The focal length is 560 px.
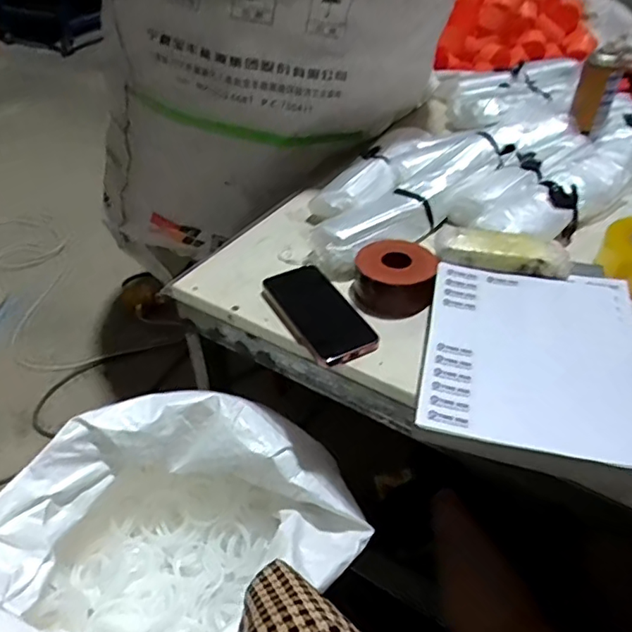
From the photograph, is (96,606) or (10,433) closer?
(96,606)

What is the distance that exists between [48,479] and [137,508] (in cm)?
15.6

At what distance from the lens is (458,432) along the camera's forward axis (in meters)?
0.502

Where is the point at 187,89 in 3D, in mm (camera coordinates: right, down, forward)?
(-210, -369, 915)

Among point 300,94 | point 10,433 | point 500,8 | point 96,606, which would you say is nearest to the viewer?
point 96,606

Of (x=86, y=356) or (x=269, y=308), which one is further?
(x=86, y=356)

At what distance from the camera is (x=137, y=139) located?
1.032 m

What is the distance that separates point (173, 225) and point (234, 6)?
0.417 m

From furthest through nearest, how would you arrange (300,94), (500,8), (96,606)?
(500,8) > (300,94) > (96,606)

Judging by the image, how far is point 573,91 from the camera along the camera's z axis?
39.42 inches

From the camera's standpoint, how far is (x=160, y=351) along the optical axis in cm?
142.5

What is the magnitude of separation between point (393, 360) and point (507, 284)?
0.173 m

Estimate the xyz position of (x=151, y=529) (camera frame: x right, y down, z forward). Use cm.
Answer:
(-21.6, 28.1, 74.1)

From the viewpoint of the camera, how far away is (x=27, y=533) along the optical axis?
2.010ft

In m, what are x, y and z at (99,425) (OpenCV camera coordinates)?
(-0.248, 0.125, 0.644)

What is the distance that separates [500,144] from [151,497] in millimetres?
768

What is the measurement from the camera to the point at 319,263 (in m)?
0.748

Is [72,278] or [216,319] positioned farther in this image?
[72,278]

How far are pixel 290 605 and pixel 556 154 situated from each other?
759 millimetres

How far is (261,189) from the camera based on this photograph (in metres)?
1.012

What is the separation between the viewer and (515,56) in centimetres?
181.0

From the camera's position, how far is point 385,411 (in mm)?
620

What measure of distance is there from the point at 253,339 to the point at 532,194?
0.432 meters
